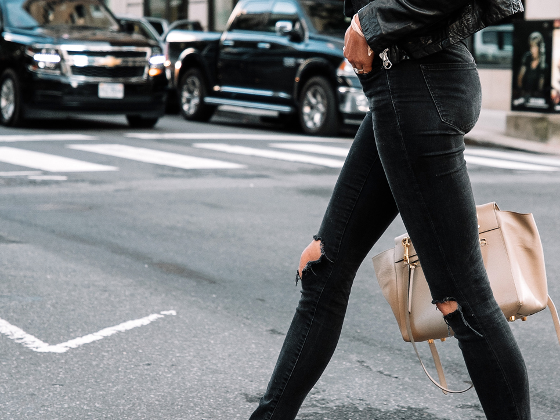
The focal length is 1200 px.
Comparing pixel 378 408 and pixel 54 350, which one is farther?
pixel 54 350

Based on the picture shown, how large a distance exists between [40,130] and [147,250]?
31.4 ft

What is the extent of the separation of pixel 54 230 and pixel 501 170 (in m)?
6.03

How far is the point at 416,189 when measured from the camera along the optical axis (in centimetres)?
299

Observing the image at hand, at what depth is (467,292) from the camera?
301 cm

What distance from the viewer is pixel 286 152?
47.0 ft

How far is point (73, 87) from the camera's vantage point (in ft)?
53.2

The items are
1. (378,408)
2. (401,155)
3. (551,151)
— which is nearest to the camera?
(401,155)

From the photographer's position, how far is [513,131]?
17625 millimetres

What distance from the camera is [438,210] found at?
2996mm

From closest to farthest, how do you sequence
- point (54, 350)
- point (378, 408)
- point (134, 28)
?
1. point (378, 408)
2. point (54, 350)
3. point (134, 28)

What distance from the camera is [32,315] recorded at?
229 inches

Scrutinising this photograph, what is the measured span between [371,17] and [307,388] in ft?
3.45

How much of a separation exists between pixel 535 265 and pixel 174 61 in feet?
57.5

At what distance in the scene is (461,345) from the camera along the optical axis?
10.1ft

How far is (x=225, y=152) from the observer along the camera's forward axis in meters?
14.2

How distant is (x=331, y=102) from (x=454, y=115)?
14058mm

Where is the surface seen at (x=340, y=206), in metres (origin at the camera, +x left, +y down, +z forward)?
(-0.16, -0.01, 3.24)

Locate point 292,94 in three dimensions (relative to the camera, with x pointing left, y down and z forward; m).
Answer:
(-0.18, -1.69, 17.59)

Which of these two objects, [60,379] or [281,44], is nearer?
[60,379]

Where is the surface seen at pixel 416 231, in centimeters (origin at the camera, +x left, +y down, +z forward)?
(-35, 5, 304)

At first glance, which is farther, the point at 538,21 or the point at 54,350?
the point at 538,21

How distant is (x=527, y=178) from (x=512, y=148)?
471cm
